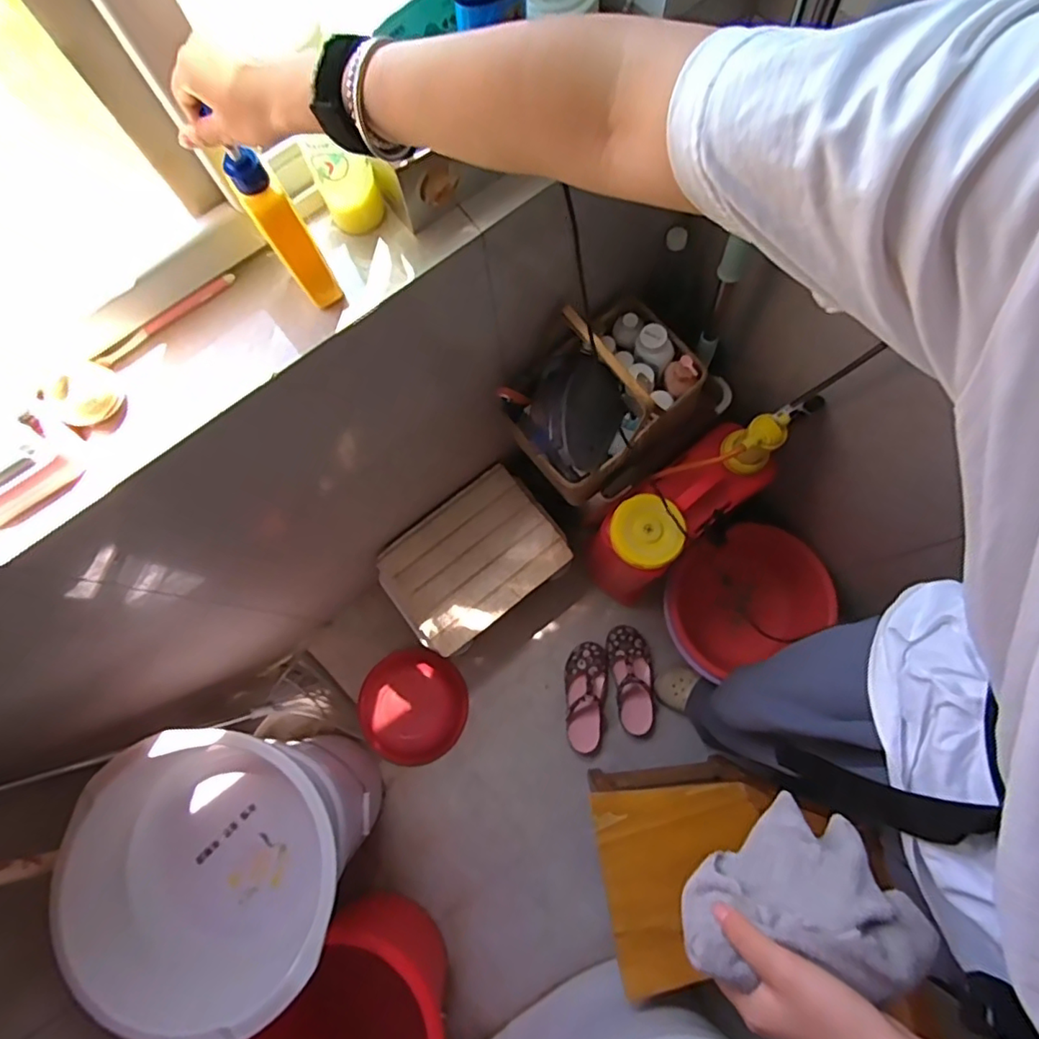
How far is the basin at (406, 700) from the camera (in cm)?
131.5
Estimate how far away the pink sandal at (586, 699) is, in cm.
132.0
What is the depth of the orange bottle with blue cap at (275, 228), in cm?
53.7
